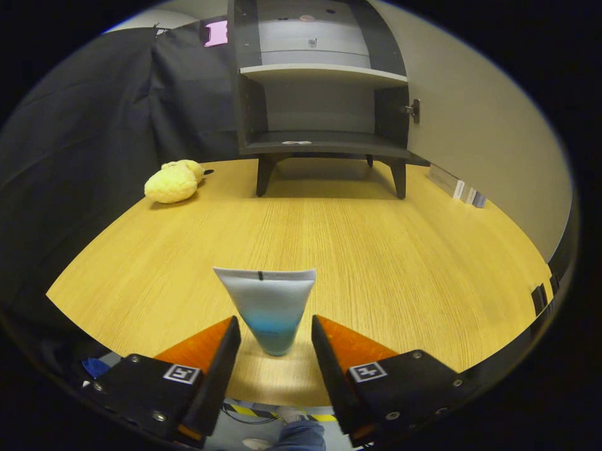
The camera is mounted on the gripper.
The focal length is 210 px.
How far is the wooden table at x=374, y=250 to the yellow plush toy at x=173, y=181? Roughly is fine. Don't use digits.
forty-one centimetres
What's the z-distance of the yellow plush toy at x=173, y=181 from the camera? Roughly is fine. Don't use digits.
thirty-six centimetres
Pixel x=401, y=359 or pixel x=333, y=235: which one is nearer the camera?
pixel x=401, y=359
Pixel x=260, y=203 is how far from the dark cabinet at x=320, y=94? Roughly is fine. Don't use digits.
forty-one centimetres
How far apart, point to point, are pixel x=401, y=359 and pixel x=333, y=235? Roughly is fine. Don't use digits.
twenty-four centimetres
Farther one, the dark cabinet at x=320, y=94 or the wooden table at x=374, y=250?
the dark cabinet
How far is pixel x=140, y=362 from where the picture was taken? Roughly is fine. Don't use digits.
five centimetres
